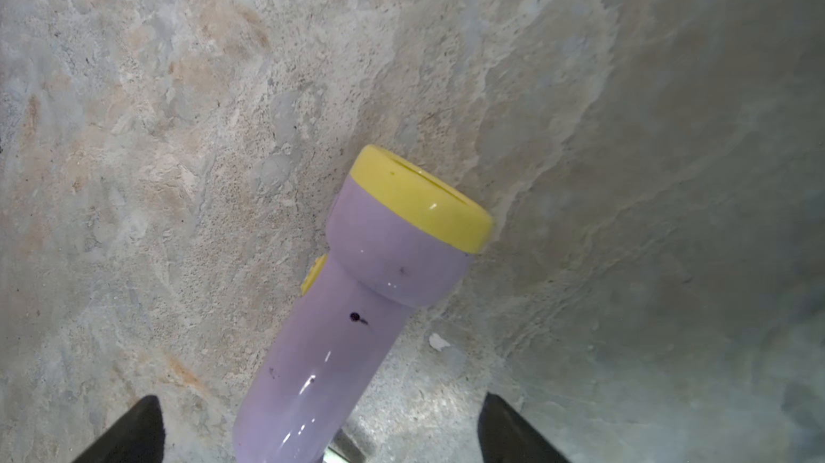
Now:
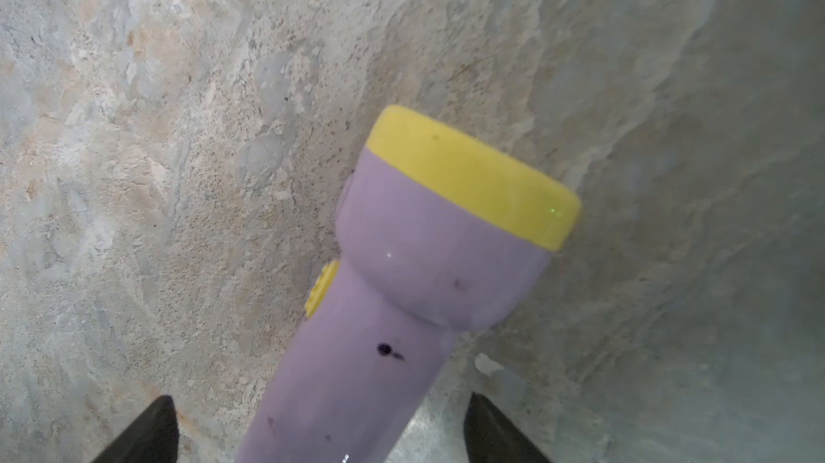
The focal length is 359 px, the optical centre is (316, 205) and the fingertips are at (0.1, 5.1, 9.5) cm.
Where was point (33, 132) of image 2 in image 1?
[82, 137]
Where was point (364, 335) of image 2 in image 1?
[341, 308]
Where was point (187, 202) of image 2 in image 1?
[210, 203]
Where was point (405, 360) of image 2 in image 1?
[369, 325]
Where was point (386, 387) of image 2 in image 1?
[354, 344]
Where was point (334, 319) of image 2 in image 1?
[321, 296]
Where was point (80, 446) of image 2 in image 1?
[106, 404]
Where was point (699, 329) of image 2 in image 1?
[587, 319]
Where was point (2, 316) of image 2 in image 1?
[43, 291]
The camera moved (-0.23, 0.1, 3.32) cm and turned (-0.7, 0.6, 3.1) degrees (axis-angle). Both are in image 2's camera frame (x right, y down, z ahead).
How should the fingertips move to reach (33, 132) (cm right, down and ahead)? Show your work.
In image 1: (82, 137)
Lens distortion: small
With the camera's turn undone = (82, 137) rotated by (0.7, -0.6, -3.1) degrees = (73, 145)
Shift in x = 73 − 33 = 40 px
Pixels from centre = 73 − 316 = -243 px
Depth = (focal length × move right − pixels from centre × move ahead) / shift = (359 × (-0.23) − (-243) × 3.32) / 40 = (-82.57 − (-806.76)) / 40 = 724.19 / 40 = 18.1 cm
Right of the camera ≈ -14.2 cm
Down from the camera ≈ -3.5 cm
From the fingertips = (right, down, depth) − fingertips = (-14.2, -3.5, 18.1) − (0.1, 5.1, 9.5) = (-14.3, -8.6, 8.6) cm
Between the fingers? no
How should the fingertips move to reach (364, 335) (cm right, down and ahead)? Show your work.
In image 1: (341, 308)
Lens distortion: small
With the camera's turn undone = (341, 308) rotated by (0.7, -0.6, -3.1) degrees = (343, 302)
Shift in y = 302 − 335 = -33 px
Pixels from centre = 302 − 205 = 97 px
Depth = (focal length × move down − pixels from centre × move ahead) / shift = (359 × 0.1 − 97 × 3.32) / (-33) = (35.9 − 322.04) / (-33) = -286.14 / (-33) = 8.7 cm
Right of the camera ≈ 1.2 cm
Down from the camera ≈ 2.9 cm
From the fingertips = (right, down, depth) − fingertips = (1.2, 2.9, 8.7) − (0.1, 5.1, 9.5) = (1.1, -2.2, -0.8) cm
Between the fingers? no
